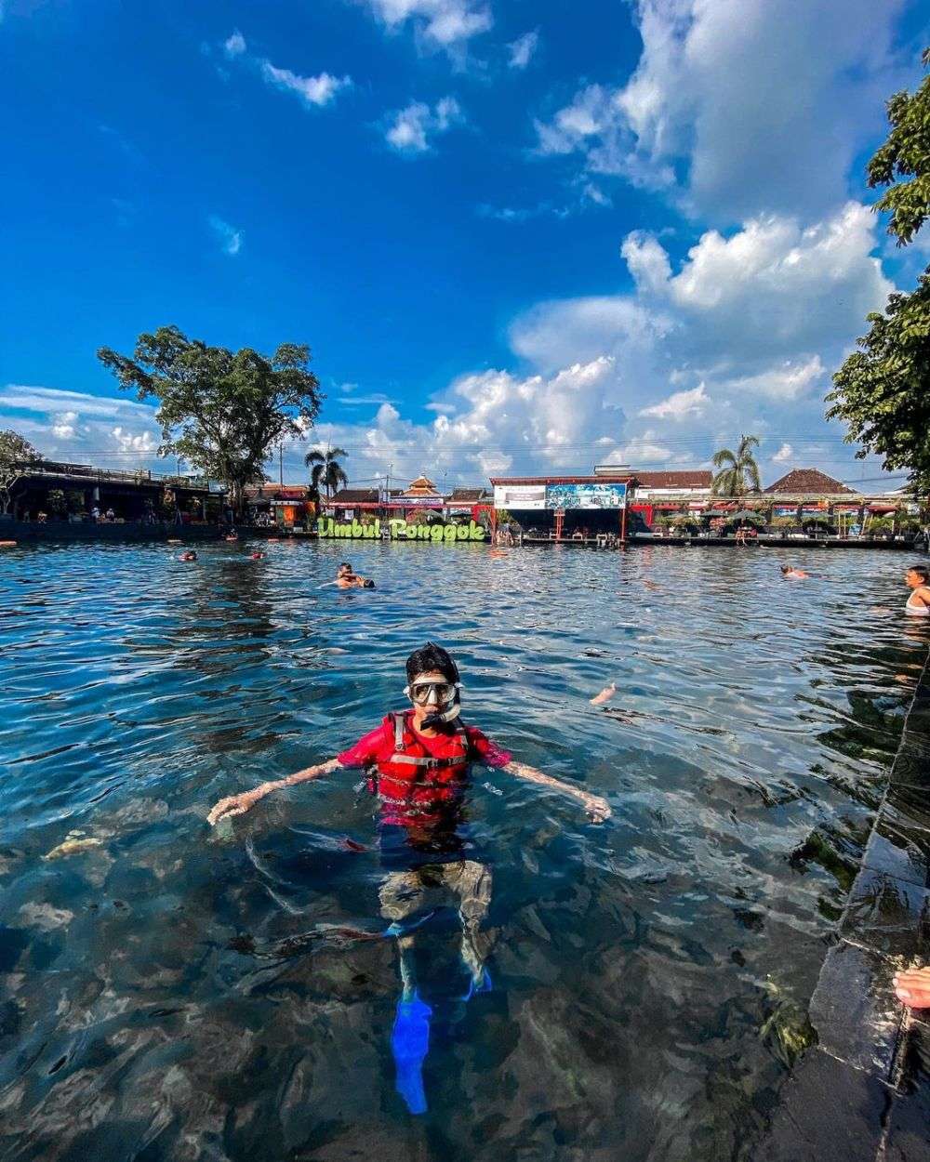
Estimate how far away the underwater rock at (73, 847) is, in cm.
359.8
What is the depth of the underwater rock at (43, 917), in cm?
296.1
